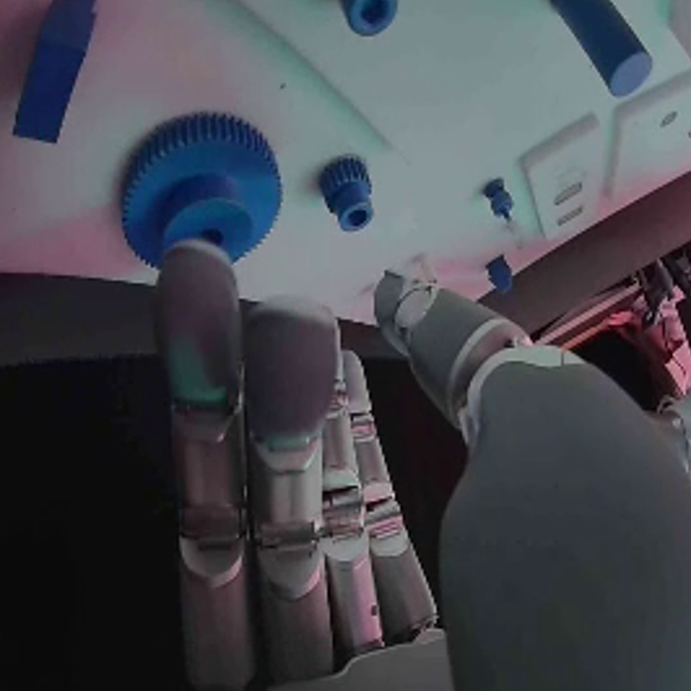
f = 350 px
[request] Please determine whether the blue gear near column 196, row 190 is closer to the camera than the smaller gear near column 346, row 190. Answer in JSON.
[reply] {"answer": true}
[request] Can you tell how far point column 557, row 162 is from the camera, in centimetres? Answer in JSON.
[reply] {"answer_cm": 18.7}
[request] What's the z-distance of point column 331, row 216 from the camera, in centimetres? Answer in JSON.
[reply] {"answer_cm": 19.0}
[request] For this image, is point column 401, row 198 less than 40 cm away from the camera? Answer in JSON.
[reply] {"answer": true}
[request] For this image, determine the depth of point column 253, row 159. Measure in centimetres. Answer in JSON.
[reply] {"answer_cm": 12.8}
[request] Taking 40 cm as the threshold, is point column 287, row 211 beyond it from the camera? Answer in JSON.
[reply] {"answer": false}
